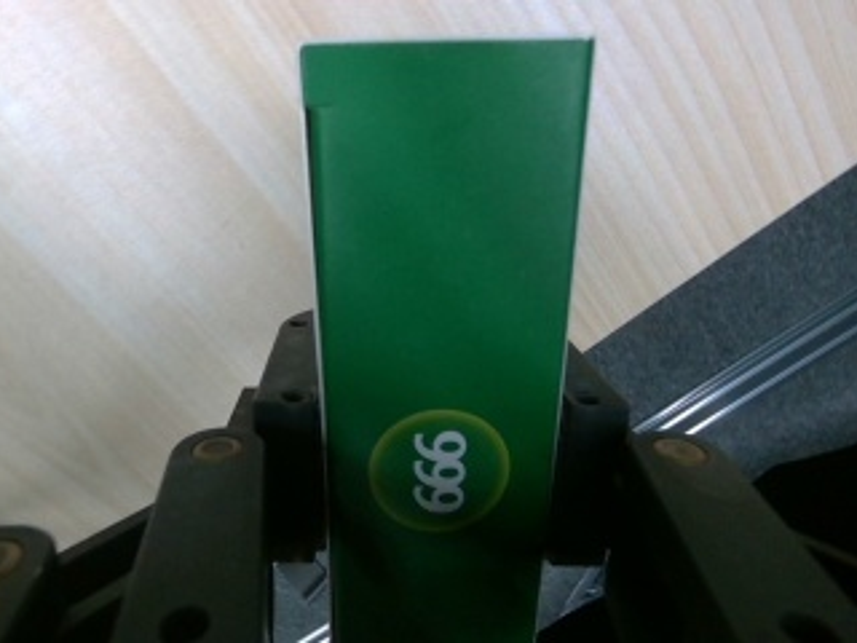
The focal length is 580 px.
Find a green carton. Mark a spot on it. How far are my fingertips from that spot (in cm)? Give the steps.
Where the fingertips would meet: at (408, 365), depth ~ 11.2 cm
Green carton: at (445, 269), depth ~ 6.6 cm
Forward = object depth - fingertip depth = 6.6 - 11.2 = -4.6 cm
Right of the fingertips ~ 0.0 cm
Down from the fingertips ~ -1.4 cm
Total distance = sqrt(forward**2 + right**2 + down**2) = sqrt((-4.6)**2 + 0.0**2 + (-1.4)**2) = 4.8 cm
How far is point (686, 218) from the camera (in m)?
0.229
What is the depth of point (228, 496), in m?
0.065
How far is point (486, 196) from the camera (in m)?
0.063
